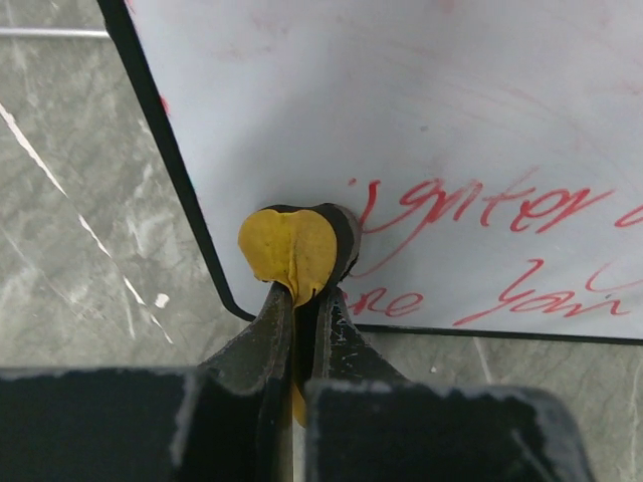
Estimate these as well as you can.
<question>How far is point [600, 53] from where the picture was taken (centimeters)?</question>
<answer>10.1 centimeters</answer>
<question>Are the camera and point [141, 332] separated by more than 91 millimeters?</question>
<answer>yes</answer>
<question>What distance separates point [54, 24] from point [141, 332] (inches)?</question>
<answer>6.7 inches</answer>
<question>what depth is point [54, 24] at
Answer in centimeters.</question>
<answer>23.4 centimeters</answer>
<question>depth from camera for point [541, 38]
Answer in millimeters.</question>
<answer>100 millimeters</answer>
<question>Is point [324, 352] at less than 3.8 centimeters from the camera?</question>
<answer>no</answer>
